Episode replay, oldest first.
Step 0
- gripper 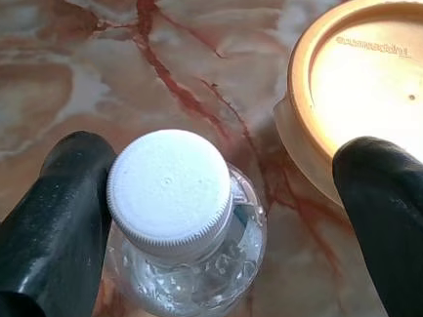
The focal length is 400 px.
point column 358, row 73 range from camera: 0.204 m
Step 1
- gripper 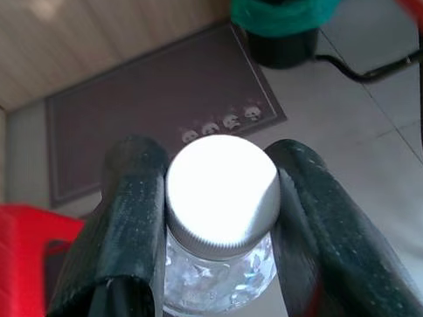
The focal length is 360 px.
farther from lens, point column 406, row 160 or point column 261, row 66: point column 261, row 66
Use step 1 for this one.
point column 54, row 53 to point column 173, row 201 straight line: 1.176 m
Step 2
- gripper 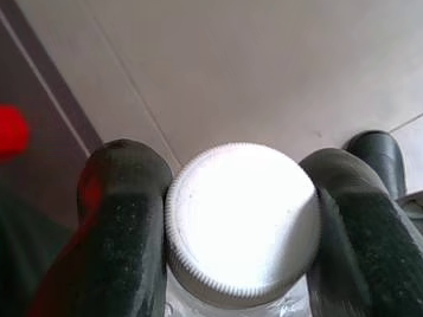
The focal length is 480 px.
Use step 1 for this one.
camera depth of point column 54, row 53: 1.090 m
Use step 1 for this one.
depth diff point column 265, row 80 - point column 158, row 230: 0.978 m
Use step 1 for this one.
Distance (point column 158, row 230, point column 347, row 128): 0.950 m
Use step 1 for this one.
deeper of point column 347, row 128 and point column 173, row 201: point column 347, row 128
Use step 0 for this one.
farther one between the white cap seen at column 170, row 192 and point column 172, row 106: point column 172, row 106
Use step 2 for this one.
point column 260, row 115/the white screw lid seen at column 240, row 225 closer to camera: the white screw lid seen at column 240, row 225
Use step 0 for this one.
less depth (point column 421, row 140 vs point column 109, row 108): point column 421, row 140
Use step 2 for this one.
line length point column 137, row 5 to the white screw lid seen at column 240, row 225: 0.612 m
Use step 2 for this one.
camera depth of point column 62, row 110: 0.688 m
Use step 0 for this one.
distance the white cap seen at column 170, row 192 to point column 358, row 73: 0.154 m
